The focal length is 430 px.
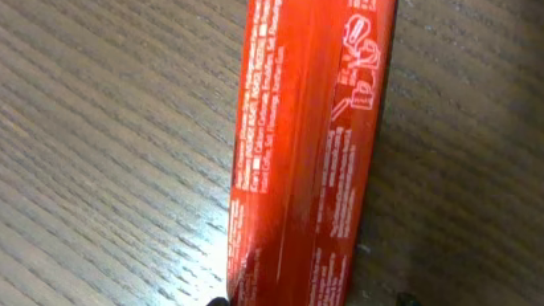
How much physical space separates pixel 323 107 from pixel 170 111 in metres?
0.044

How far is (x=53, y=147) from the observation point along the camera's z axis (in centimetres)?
11.6

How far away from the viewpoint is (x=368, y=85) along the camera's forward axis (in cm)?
8.0

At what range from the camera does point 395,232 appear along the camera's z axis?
9.5 centimetres

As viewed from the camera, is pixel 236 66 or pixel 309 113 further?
pixel 236 66

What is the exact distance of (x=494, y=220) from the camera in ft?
0.292

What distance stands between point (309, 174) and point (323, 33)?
25mm

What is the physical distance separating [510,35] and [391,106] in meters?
0.028

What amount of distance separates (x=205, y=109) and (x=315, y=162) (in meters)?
0.037

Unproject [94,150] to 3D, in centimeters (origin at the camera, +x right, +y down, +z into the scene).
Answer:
(-4.5, -0.1, 11.3)

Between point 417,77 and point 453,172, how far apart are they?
22mm

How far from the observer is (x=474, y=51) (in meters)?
0.088

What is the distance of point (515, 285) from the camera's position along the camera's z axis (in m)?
0.089

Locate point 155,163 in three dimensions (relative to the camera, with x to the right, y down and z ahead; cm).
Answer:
(-2.9, 0.3, 10.9)

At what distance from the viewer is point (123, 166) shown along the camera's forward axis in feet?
0.365

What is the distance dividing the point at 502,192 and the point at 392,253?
1.07 inches

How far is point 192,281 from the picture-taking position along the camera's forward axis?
10.9cm

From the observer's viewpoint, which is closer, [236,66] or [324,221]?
[324,221]

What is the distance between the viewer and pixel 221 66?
4.05 inches

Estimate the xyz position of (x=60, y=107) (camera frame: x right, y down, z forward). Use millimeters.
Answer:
(-54, -11, 115)
